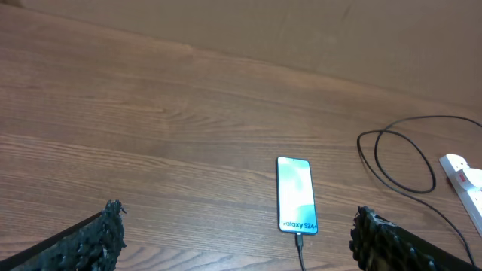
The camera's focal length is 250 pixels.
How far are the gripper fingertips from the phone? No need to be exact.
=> 0.40m
